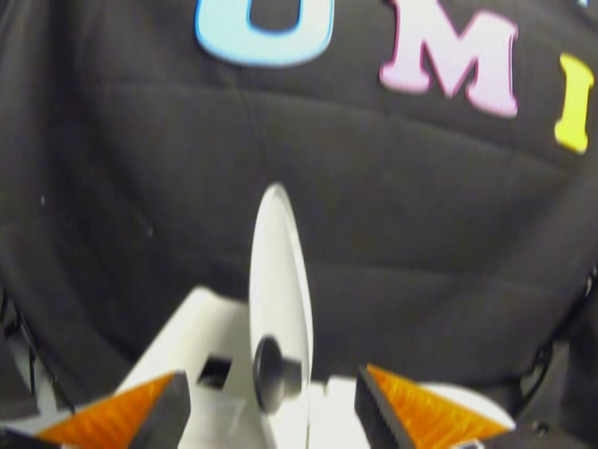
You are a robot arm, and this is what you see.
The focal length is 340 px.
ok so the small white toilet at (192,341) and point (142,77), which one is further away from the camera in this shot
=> point (142,77)
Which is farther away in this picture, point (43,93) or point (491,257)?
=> point (491,257)
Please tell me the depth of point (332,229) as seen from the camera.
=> 75.0 cm
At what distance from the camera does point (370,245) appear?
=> 76.8 cm
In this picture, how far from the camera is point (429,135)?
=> 70.4 cm
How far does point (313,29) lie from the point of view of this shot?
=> 62.0 cm
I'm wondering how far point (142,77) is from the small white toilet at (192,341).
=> 60.7 cm
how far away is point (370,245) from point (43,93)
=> 89.3 cm
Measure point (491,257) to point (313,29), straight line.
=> 75.6 cm
